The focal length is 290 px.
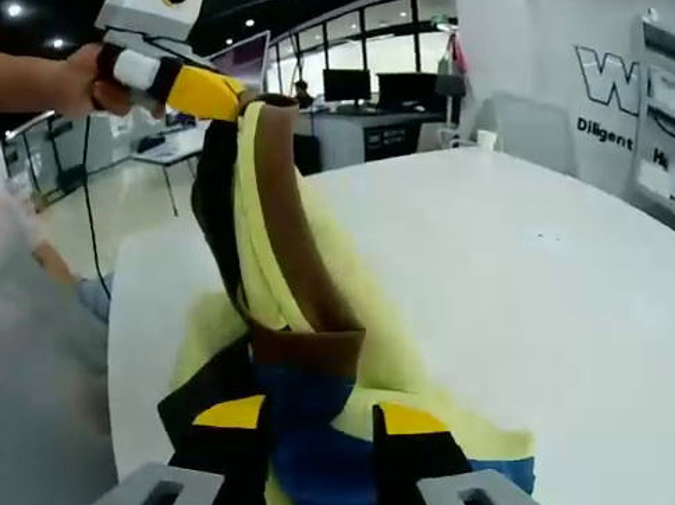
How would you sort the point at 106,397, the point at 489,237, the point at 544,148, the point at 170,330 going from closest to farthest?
1. the point at 106,397
2. the point at 170,330
3. the point at 489,237
4. the point at 544,148

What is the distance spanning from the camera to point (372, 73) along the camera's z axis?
3.755m

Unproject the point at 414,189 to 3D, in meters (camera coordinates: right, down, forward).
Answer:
(0.153, -0.125, 0.565)

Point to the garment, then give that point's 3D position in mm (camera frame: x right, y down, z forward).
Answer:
(286, 337), at (-22, 37, 122)

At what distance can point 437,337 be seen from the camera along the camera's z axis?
0.803ft

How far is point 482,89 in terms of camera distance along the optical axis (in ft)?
6.651

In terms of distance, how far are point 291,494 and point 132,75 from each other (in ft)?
0.867

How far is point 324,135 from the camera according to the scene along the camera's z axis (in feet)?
7.806

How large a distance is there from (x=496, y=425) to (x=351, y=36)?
198.00 inches

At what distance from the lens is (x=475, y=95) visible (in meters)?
2.101

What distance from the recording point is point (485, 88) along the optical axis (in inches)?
78.64

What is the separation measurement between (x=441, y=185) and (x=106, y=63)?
0.593m

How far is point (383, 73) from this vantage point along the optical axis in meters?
3.431

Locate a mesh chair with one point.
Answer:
[7, 420]

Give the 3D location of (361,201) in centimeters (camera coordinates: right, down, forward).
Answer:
(4.3, -9.2, 52.0)

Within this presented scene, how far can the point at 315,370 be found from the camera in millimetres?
125

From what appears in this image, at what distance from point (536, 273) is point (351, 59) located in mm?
4795

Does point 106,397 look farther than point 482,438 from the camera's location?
Yes

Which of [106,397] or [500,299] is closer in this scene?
[106,397]
